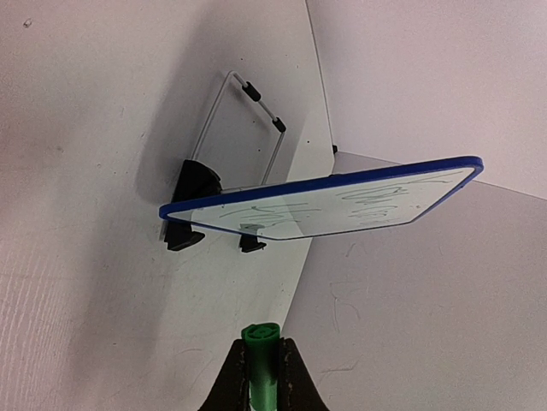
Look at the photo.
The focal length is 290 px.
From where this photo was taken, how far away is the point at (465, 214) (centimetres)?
74.7

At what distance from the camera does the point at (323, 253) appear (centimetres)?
79.4

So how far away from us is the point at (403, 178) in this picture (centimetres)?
14.4

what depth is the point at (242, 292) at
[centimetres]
41.4

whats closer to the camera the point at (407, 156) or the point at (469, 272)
point at (469, 272)

